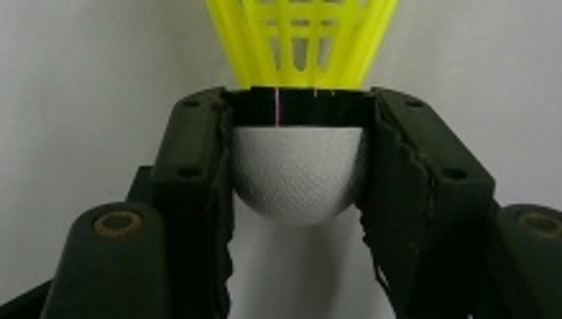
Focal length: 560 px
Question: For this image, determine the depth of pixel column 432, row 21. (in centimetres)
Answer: About 13.5 centimetres

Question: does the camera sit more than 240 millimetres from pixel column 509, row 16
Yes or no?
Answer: No

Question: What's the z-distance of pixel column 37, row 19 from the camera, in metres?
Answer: About 0.137 metres

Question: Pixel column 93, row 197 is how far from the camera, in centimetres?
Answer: About 13.2 centimetres

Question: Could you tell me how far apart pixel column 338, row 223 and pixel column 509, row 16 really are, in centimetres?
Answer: About 6.5 centimetres

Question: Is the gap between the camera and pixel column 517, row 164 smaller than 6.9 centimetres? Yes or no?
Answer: No

